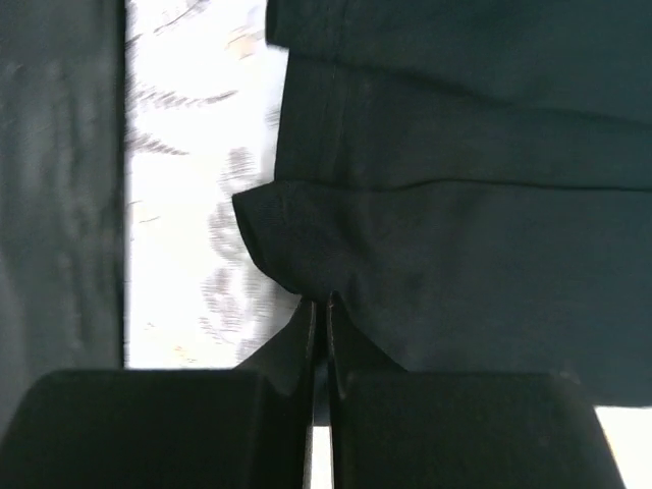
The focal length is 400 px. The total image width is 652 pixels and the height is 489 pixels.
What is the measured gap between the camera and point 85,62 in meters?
0.14

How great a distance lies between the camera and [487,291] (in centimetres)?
17.6

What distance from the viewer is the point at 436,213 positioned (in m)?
0.17

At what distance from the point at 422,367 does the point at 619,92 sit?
139 mm

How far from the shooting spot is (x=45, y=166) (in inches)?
5.81

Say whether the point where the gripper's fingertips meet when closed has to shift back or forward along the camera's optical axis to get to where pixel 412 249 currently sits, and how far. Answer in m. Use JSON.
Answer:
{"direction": "forward", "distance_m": 0.019}

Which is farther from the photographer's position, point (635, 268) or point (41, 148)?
point (635, 268)

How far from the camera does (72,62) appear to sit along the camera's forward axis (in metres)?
0.14

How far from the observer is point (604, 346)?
0.615 ft

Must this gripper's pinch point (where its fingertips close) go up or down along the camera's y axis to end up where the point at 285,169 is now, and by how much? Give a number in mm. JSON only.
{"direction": "up", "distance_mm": 50}

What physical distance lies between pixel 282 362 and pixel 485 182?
0.12 m

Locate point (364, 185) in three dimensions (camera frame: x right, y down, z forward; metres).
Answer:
(0.015, -0.025, 0.160)

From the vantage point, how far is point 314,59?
147 millimetres

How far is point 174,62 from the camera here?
0.14 m

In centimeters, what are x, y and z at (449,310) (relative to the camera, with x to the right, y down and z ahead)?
(5.5, 2.7, 17.7)

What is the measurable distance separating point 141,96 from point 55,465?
0.14 metres

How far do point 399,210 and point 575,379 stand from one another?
0.12m

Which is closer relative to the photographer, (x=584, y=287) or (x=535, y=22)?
(x=535, y=22)

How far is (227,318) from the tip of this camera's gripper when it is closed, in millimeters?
48

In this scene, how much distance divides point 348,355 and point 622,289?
0.527 feet

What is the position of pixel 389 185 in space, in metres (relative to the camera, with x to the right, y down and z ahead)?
(0.025, -0.025, 0.161)

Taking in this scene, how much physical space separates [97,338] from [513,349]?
0.18 metres

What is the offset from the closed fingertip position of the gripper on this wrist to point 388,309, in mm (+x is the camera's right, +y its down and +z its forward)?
(28, 7, 25)

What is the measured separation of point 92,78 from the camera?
0.14 m
